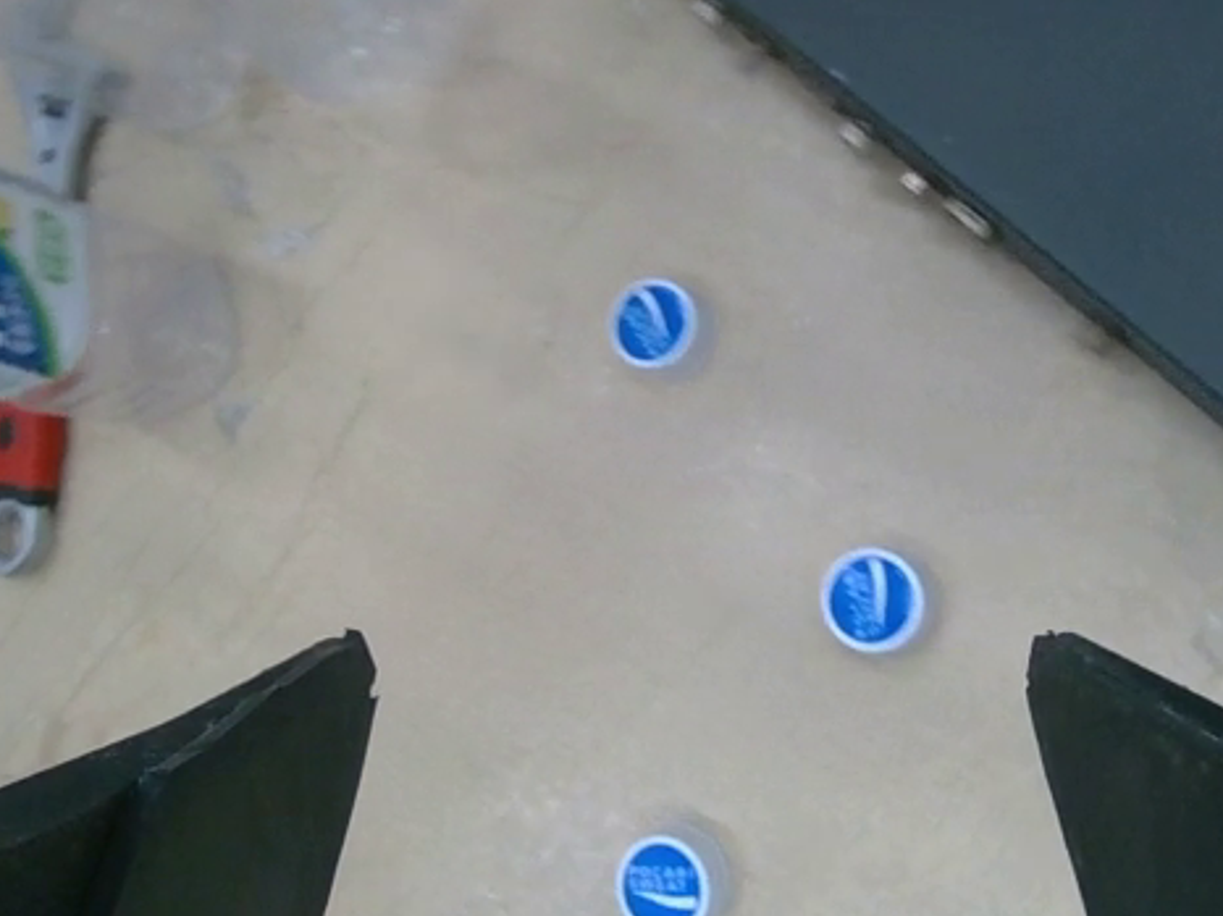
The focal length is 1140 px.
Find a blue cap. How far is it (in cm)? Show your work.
Pixel: (662, 880)
Edge pixels: (618, 888), (712, 888)
Apparent size = 712 - 618 = 94 px
Real size ≈ 2.8 cm
Depth = focal length × real size / apparent size = 1140 × 2.8 / 94 = 34.0 cm
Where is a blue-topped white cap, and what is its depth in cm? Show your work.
Pixel: (872, 583)
Edge pixels: (873, 547), (873, 652)
Apparent size = 652 - 547 = 105 px
Real size ≈ 2.9 cm
Depth = focal length × real size / apparent size = 1140 × 2.9 / 105 = 31.5 cm
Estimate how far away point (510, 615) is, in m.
0.37
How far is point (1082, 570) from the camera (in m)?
0.32
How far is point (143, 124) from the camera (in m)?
0.47
